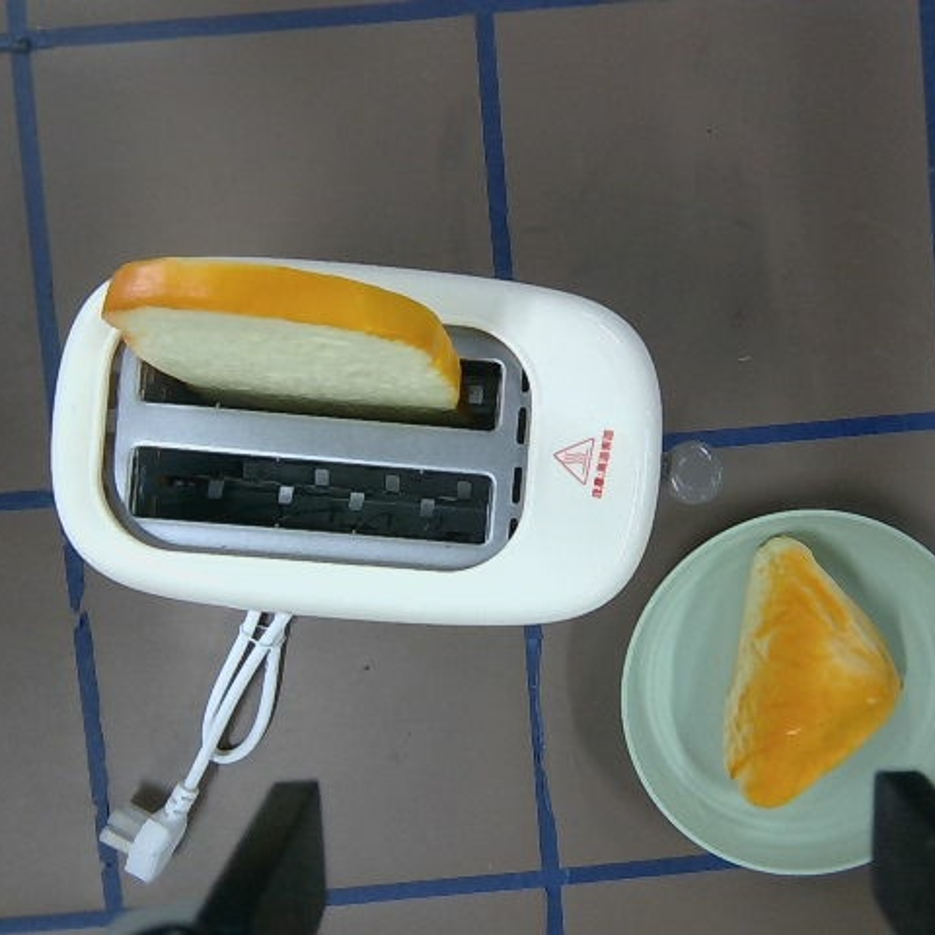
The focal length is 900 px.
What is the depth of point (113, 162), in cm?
47.3
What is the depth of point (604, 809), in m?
0.506
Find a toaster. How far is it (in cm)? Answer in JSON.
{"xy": [505, 511], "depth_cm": 33.0}
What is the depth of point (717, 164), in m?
0.484
